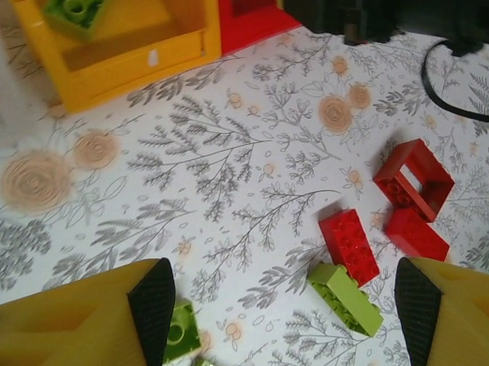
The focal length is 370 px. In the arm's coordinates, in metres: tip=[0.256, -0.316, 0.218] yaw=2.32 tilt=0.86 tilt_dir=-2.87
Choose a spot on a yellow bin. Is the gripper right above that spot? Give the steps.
Yellow bin: at (115, 66)
Spot straight below the gripper: (155, 259)
Gap right in the image: about -0.042 m
Gap up in the image: about 0.124 m
Image right, in the arm's axes = (cos(yaw), sin(yaw)) = (cos(2.32), sin(2.32)) = (-0.681, 0.732)
Image up, in the arm's axes = (-sin(yaw), cos(yaw)) = (-0.732, -0.681)
Move = gap right * image right + gap up * image up = -0.042 * (-0.681, 0.732) + 0.124 * (-0.732, -0.681) = (-0.062, -0.115) m
New position = tip + move = (0.256, -0.316) + (-0.062, -0.115) = (0.194, -0.431) m
Distance to move = sqrt((-0.062)^2 + (-0.115)^2) = 0.131 m
Lined up (within 0.02 m)? 0.131 >= 0.02, so no
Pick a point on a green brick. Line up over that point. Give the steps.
Green brick: at (345, 299)
Spot straight below the gripper: (155, 259)
Gap right in the image: about 0.146 m
Gap up in the image: about -0.034 m
Image right, in the arm's axes = (cos(yaw), sin(yaw)) = (cos(2.32), sin(2.32)) = (-0.681, 0.732)
Image up, in the arm's axes = (-sin(yaw), cos(yaw)) = (-0.732, -0.681)
Move = gap right * image right + gap up * image up = 0.146 * (-0.681, 0.732) + (-0.034) * (-0.732, -0.681) = (-0.075, 0.130) m
New position = tip + move = (0.256, -0.316) + (-0.075, 0.130) = (0.181, -0.186) m
Distance to move = sqrt((-0.075)^2 + 0.130^2) = 0.150 m
Lined up before moving (within 0.02 m)? 0.150 >= 0.02, so no
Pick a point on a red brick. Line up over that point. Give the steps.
Red brick: at (349, 244)
Spot straight below the gripper: (155, 259)
Gap right in the image: about 0.162 m
Gap up in the image: about 0.009 m
Image right, in the arm's axes = (cos(yaw), sin(yaw)) = (cos(2.32), sin(2.32)) = (-0.681, 0.732)
Image up, in the arm's axes = (-sin(yaw), cos(yaw)) = (-0.732, -0.681)
Move = gap right * image right + gap up * image up = 0.162 * (-0.681, 0.732) + 0.009 * (-0.732, -0.681) = (-0.117, 0.112) m
New position = tip + move = (0.256, -0.316) + (-0.117, 0.112) = (0.139, -0.204) m
Distance to move = sqrt((-0.117)^2 + 0.112^2) = 0.162 m
Lined up before moving (within 0.02 m)? 0.162 >= 0.02, so no
